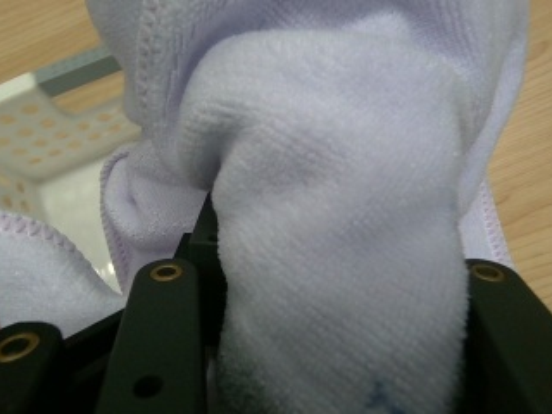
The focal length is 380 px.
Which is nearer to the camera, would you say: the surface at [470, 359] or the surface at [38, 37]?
surface at [470, 359]

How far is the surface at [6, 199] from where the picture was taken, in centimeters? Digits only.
24.0

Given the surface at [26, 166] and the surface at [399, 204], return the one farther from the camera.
surface at [26, 166]

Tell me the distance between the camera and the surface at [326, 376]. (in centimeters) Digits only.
6.4

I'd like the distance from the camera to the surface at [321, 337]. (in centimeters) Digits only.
6.3

